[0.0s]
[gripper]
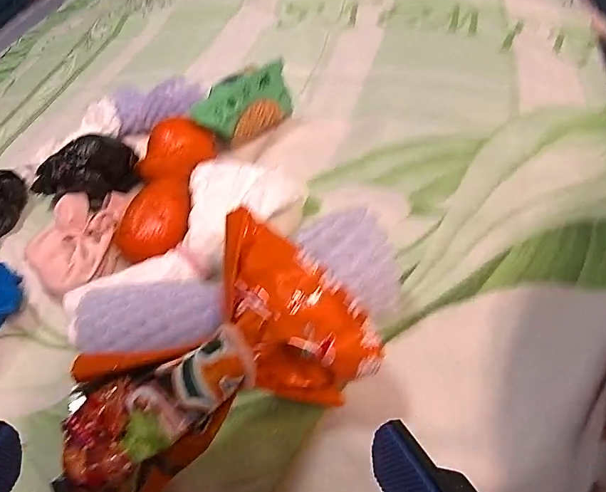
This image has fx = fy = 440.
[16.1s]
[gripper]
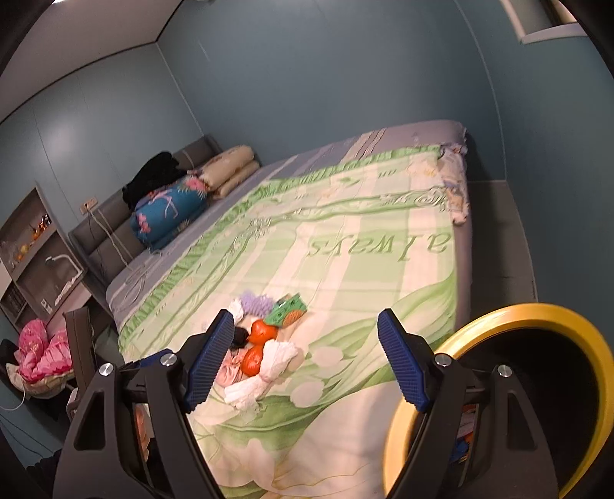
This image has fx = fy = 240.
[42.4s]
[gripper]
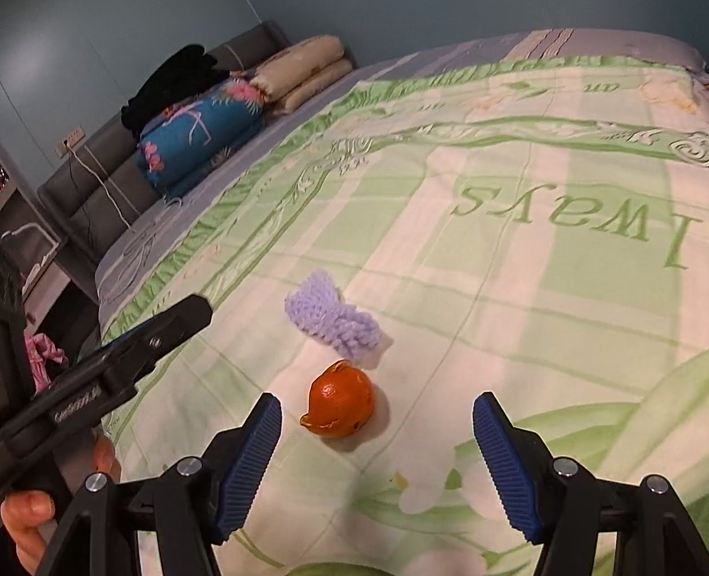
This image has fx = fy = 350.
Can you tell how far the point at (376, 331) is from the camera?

About 29.3 cm.

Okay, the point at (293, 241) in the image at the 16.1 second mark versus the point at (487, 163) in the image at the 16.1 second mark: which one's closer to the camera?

The point at (293, 241) in the image at the 16.1 second mark.

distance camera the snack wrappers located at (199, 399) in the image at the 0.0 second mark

About 12.1 cm.

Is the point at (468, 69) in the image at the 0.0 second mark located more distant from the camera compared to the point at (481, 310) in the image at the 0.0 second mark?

Yes.

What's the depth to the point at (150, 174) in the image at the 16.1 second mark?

About 144.3 cm.

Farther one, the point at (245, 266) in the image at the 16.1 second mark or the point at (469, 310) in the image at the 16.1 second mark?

The point at (245, 266) in the image at the 16.1 second mark.

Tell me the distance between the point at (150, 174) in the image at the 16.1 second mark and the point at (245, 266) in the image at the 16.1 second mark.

About 139.3 cm.

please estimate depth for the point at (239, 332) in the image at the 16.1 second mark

About 39.9 cm.

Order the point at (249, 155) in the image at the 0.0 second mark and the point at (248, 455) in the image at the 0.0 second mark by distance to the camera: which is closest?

The point at (248, 455) in the image at the 0.0 second mark.

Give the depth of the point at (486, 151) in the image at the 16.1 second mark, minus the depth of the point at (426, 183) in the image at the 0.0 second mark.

84.9 cm.

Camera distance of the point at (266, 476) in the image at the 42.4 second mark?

About 25.4 cm.

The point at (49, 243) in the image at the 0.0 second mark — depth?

About 22.4 cm.

